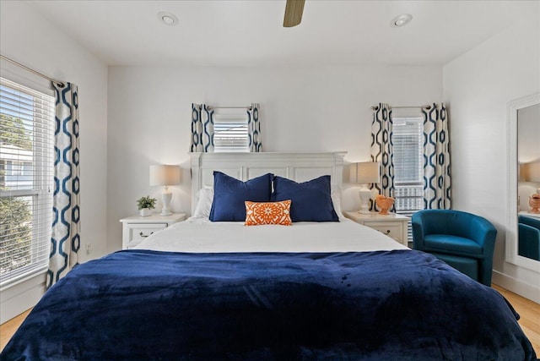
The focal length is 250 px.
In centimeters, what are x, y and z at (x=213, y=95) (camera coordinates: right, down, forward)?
(-76, -114, 339)

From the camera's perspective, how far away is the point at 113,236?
3.34 meters

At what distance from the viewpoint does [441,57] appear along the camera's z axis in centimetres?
323

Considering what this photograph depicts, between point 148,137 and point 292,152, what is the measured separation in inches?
76.4

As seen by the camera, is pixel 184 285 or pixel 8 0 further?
pixel 8 0

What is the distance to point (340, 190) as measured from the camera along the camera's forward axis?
10.3 feet

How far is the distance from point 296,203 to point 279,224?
297 millimetres

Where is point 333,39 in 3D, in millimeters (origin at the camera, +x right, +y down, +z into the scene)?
(696, -1539, 2748)

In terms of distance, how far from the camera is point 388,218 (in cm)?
289

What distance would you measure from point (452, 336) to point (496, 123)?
2.80m

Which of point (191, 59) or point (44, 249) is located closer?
point (44, 249)

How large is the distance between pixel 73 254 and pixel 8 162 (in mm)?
1047

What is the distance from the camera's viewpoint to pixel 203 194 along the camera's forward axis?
9.41 ft

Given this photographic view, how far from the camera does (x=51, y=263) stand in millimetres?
2480

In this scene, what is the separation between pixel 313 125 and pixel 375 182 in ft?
3.57

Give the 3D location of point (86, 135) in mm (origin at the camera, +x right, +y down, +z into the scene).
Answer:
(-2186, -533, 2998)

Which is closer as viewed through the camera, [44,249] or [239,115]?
[44,249]

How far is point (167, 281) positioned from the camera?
1.07m

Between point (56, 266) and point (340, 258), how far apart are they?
109 inches

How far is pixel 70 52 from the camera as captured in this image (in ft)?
8.98

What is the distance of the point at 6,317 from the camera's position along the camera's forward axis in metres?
2.10

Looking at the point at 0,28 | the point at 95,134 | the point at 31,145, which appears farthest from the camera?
the point at 95,134

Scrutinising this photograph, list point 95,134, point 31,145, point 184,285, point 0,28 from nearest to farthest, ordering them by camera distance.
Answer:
point 184,285, point 0,28, point 31,145, point 95,134
